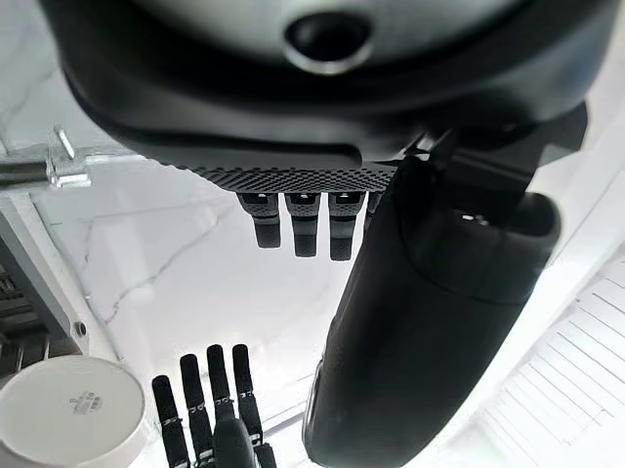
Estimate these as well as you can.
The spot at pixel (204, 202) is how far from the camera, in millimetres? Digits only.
573
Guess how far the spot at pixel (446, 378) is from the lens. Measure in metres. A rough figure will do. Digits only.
0.06
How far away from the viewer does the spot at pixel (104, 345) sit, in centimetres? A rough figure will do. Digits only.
60
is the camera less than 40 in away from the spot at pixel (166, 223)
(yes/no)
yes
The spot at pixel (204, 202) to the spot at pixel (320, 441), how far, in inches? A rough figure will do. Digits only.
22
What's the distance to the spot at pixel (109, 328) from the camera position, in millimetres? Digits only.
614
